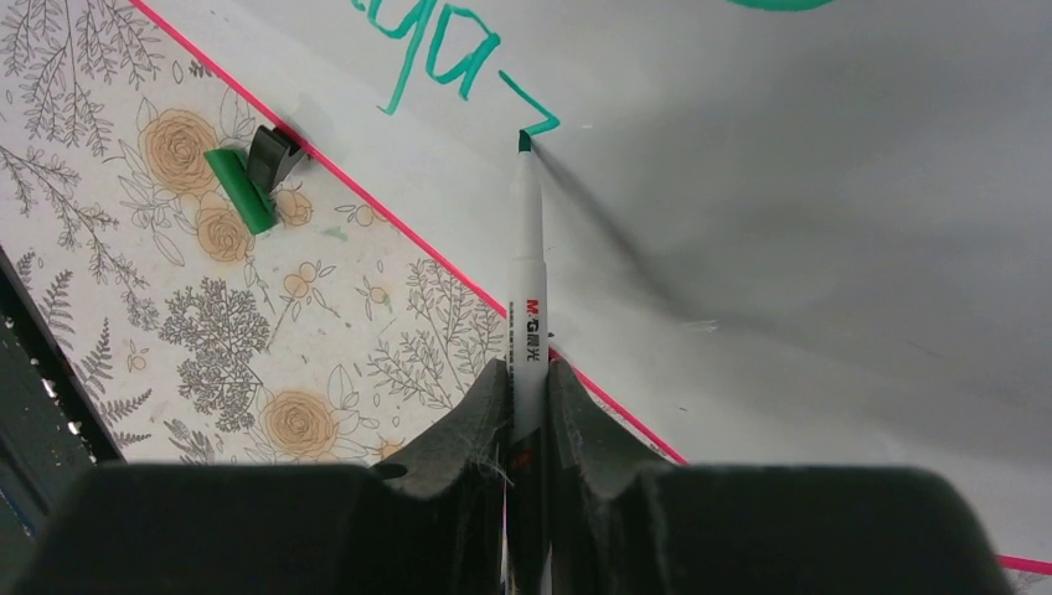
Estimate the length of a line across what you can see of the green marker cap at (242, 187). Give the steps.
Physical size: about 4.1 cm
Edge pixels: (220, 148), (267, 230)
Apparent size = sqrt((267 - 220)^2 + (230 - 148)^2) = 95 px
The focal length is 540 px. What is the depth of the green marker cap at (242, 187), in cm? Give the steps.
Depth = focal length * physical size / apparent size = 540 * 4.1 / 95 = 23.3 cm
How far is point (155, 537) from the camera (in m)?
0.03
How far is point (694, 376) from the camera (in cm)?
26.8
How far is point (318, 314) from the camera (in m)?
0.27
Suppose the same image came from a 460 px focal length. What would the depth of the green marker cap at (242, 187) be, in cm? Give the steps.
Depth = focal length * physical size / apparent size = 460 * 4.1 / 95 = 19.9 cm
